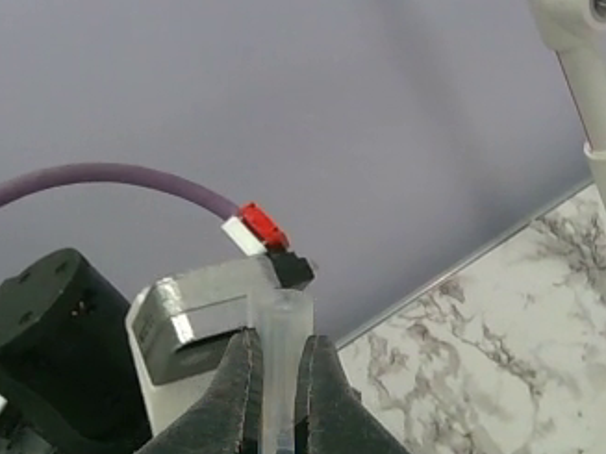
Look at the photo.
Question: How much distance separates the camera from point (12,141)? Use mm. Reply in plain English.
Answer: From the lens, point (12,141) is about 611 mm away.

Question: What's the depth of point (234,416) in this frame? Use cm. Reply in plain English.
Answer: The range from the camera to point (234,416) is 9.7 cm.

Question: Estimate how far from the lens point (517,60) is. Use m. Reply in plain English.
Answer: Point (517,60) appears at a camera distance of 0.712 m.

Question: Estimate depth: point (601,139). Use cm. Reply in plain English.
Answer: Point (601,139) sits 48.1 cm from the camera.

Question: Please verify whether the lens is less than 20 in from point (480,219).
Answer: No.

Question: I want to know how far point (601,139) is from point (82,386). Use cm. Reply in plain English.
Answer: The actual distance between point (601,139) and point (82,386) is close to 36.6 cm.

